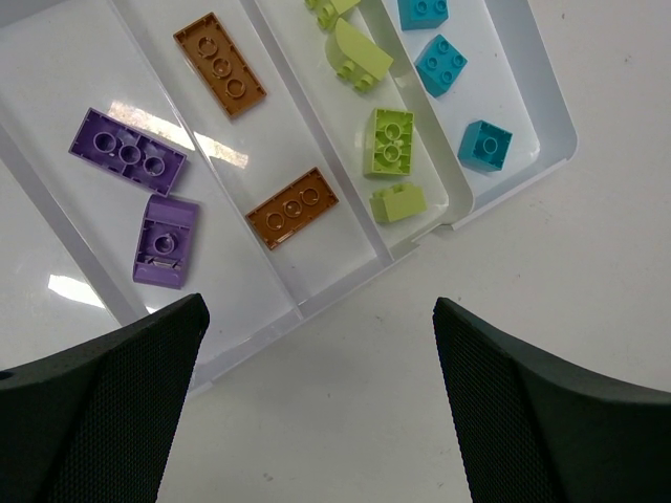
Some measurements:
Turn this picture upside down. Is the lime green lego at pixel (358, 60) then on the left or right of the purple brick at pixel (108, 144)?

left

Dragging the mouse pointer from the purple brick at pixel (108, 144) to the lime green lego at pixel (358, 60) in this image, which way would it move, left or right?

right

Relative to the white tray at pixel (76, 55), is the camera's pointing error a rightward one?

yes

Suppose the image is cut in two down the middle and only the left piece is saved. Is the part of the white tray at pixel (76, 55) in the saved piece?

yes

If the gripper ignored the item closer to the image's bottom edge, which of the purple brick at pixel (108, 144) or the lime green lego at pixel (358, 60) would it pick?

the lime green lego

